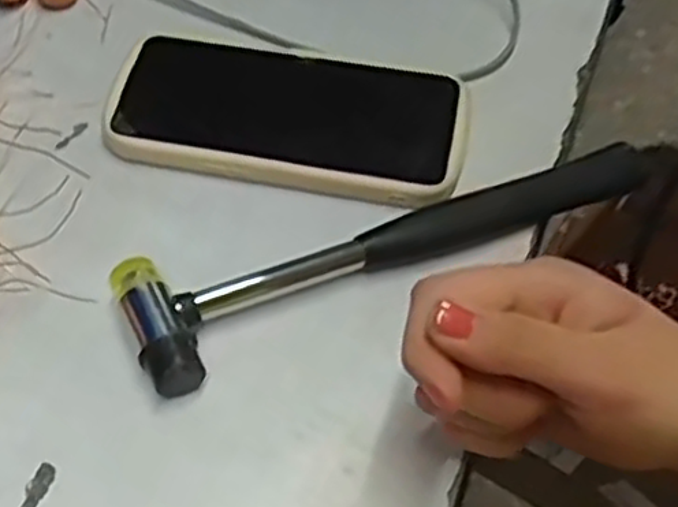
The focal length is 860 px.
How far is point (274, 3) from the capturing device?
1.703 ft

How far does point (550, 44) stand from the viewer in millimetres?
489

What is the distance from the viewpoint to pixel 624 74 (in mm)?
1507

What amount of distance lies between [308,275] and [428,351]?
3.89 inches

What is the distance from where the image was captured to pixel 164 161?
0.41 metres

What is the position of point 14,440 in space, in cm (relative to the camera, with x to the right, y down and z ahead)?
(-13.0, 7.5, 32.4)

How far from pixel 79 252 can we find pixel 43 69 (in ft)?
0.40

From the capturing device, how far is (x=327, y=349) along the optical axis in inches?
14.06

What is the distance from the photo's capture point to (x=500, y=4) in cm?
49.0

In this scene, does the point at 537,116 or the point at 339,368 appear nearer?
the point at 339,368

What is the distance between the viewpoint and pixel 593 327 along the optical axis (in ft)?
0.95

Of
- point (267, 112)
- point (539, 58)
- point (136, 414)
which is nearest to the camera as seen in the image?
point (136, 414)

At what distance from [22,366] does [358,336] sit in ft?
0.47

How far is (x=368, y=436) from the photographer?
0.34m

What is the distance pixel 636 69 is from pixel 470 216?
1221mm

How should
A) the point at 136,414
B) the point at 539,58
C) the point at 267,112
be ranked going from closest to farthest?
the point at 136,414, the point at 267,112, the point at 539,58

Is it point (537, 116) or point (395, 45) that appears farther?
point (395, 45)

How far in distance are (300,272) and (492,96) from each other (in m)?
0.15

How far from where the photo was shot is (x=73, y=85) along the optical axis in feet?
1.45

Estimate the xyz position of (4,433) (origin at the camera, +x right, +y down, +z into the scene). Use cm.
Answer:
(-13.5, 7.2, 32.5)

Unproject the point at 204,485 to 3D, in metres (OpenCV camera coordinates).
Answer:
(-0.051, 0.089, 0.319)

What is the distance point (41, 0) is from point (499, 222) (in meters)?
0.27
